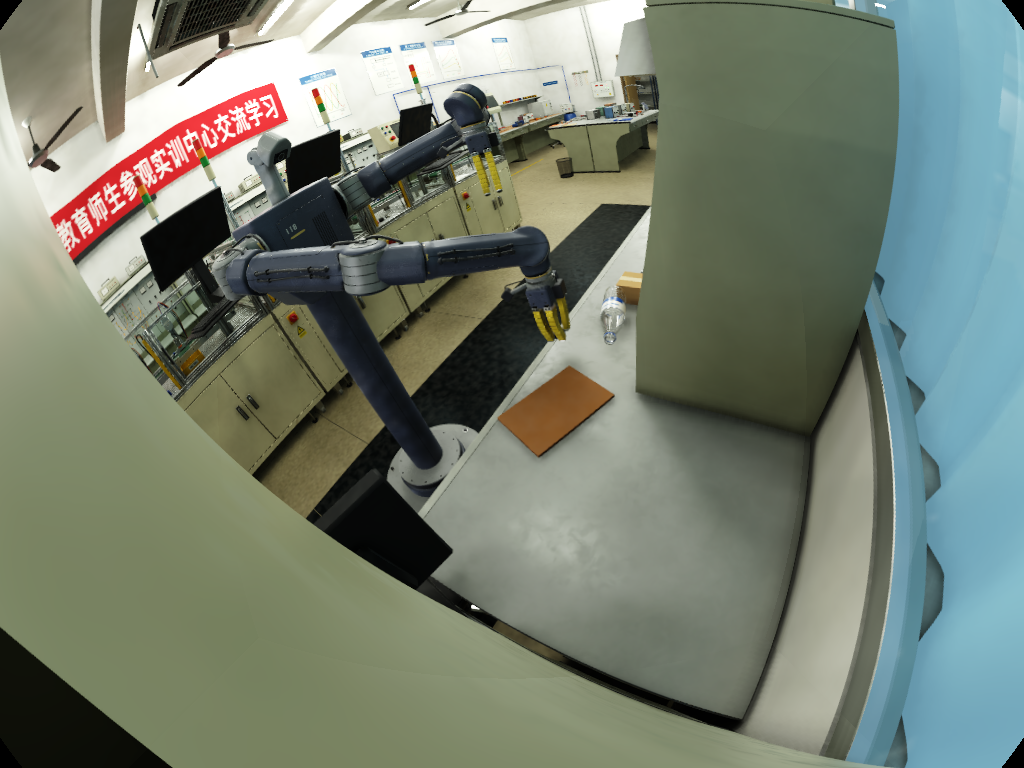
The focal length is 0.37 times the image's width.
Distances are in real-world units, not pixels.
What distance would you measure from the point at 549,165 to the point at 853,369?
6898mm

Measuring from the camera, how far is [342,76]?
3.636 m

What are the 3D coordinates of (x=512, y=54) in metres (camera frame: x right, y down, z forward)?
(0.011, -7.350, 6.096)

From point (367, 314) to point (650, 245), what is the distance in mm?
2296

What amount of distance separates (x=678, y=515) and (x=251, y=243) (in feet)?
3.746

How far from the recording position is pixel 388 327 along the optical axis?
8.704 feet

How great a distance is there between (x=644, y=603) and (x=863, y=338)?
54.1 cm

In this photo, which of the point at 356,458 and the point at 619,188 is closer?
the point at 356,458

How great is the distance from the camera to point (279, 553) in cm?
5.5

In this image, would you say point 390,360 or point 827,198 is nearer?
point 827,198

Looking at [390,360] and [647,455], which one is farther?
[390,360]

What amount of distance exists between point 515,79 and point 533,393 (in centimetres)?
880.2

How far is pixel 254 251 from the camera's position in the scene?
2.317 ft

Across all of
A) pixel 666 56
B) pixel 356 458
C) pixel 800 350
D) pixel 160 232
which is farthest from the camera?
pixel 356 458

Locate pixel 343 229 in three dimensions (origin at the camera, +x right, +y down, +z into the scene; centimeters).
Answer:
(-51.4, -47.1, 99.9)

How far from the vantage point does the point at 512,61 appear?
6165 millimetres

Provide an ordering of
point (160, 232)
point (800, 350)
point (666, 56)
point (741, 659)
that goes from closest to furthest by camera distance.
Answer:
point (666, 56) < point (741, 659) < point (800, 350) < point (160, 232)

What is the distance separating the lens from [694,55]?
0.972ft

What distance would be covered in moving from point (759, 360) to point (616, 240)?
2.892 metres

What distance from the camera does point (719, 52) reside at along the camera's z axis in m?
0.276

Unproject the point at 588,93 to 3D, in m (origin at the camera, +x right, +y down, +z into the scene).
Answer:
(1.793, -6.808, 6.826)

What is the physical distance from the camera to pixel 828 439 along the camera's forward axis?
1.590ft

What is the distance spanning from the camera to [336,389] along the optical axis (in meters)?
2.383
